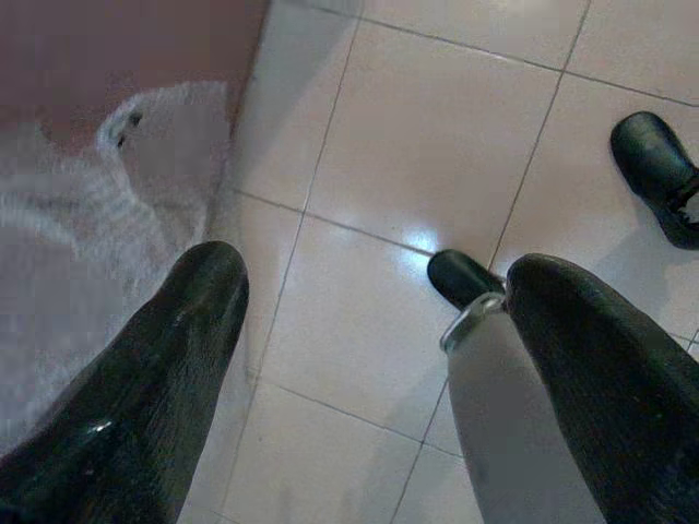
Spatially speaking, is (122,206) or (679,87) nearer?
(122,206)

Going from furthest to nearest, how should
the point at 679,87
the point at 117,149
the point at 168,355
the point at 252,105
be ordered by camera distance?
the point at 252,105, the point at 679,87, the point at 117,149, the point at 168,355

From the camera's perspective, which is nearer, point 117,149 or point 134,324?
point 134,324

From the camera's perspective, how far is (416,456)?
2.352ft

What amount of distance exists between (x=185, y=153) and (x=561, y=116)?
47.9 centimetres

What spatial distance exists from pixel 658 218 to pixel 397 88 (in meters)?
0.392

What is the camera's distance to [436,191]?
631 mm

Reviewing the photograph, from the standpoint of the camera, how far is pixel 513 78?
0.584m

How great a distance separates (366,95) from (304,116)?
0.318 ft

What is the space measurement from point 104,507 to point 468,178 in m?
0.614

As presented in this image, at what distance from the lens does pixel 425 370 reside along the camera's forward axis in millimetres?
685

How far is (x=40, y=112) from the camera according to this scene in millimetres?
336

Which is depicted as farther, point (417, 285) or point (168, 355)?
point (417, 285)

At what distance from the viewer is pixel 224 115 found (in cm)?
57.0

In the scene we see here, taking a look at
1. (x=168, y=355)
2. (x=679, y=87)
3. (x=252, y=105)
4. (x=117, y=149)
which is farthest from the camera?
(x=252, y=105)

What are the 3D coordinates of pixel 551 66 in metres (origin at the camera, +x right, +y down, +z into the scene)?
(0.260, -0.257, 0.572)

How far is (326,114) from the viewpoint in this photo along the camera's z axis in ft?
2.113

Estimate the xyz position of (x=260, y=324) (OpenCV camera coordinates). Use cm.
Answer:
(-15.1, 10.3, 73.0)

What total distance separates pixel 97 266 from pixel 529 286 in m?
0.371

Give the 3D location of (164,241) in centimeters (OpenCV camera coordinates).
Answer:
(-19.9, -2.2, 46.9)

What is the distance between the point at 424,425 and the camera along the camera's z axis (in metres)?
0.703

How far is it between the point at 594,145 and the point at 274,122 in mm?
449

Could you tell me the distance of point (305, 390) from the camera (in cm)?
73.7
